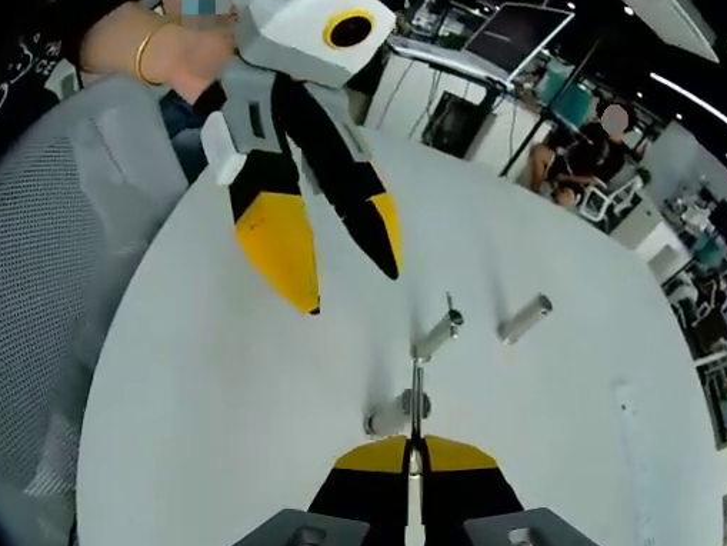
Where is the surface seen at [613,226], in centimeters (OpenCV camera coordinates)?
(278.2, -62.0, 255.3)

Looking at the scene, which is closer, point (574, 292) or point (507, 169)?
point (574, 292)

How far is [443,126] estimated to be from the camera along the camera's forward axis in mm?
2237

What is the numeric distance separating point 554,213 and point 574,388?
1.410 feet

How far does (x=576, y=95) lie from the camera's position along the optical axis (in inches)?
45.38

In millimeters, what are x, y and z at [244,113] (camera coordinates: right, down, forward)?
(-54, -71, 114)

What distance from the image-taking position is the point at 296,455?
6.73 inches

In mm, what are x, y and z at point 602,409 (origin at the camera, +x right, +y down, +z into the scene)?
(288, 162, 257)

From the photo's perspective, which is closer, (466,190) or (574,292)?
(574,292)

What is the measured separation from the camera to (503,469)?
0.19 m

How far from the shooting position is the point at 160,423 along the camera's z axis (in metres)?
0.15

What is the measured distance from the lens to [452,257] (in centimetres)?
34.2

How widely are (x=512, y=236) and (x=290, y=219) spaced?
400 millimetres

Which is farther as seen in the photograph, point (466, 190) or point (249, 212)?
point (466, 190)

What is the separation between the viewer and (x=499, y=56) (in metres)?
0.51

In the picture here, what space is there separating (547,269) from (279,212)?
1.387 ft

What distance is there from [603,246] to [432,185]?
19.39 inches

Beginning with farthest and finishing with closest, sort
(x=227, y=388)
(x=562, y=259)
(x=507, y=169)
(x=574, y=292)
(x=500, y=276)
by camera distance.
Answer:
1. (x=507, y=169)
2. (x=562, y=259)
3. (x=574, y=292)
4. (x=500, y=276)
5. (x=227, y=388)

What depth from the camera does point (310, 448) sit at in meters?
0.18

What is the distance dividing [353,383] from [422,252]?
173 mm

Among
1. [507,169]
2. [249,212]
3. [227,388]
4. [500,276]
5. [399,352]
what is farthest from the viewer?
[507,169]

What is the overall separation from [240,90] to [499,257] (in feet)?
1.17

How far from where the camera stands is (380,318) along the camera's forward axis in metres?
0.26
